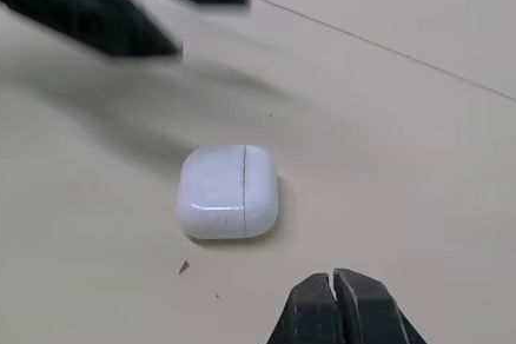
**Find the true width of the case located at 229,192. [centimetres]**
4.3cm

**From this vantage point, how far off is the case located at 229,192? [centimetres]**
19.0cm

